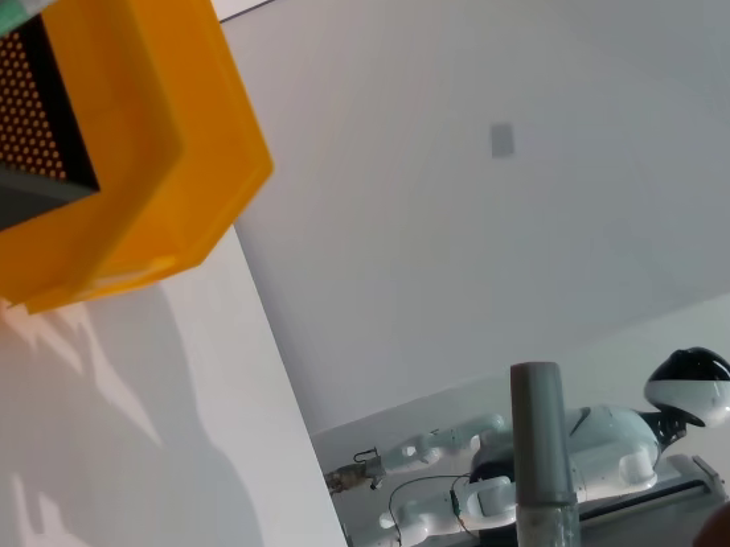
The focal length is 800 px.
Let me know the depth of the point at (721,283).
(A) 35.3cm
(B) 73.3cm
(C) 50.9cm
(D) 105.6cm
B
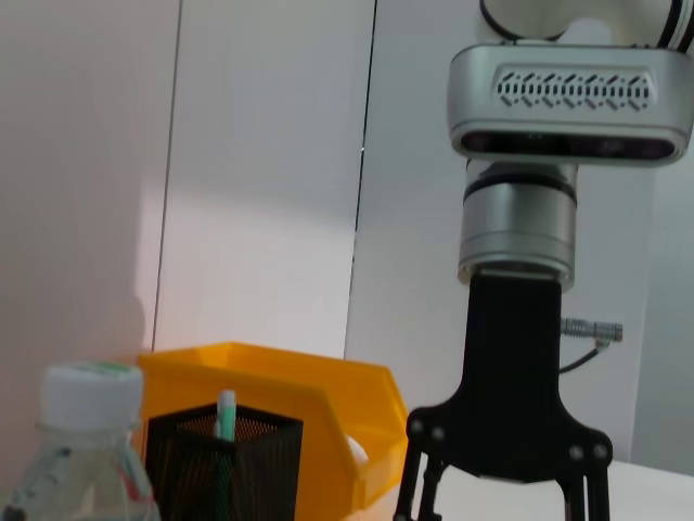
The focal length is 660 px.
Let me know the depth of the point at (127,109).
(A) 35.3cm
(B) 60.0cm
B
